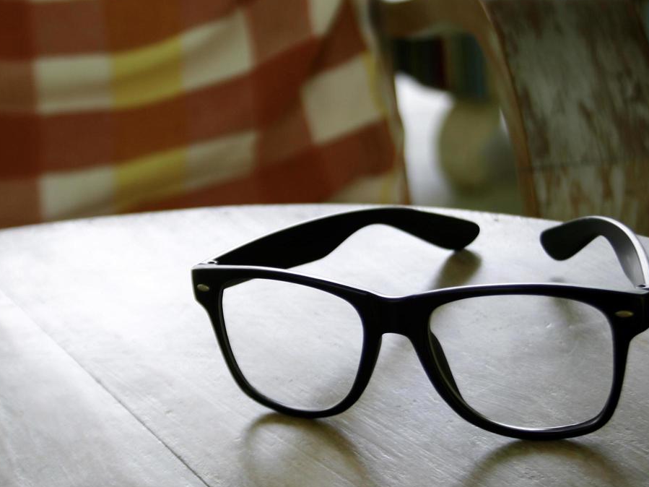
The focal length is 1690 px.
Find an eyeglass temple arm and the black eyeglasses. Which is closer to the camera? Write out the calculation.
Eyeglass temple arm: pixel (341, 230), depth ≈ 60.3 cm
Black eyeglasses: pixel (446, 328), depth ≈ 53.8 cm
Comparison: 53.8 < 60.3
Closer to the camera: black eyeglasses
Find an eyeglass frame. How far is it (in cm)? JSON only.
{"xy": [424, 306], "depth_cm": 48.4}
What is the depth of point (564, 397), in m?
0.49
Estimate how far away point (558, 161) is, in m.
0.64
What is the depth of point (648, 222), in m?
0.65
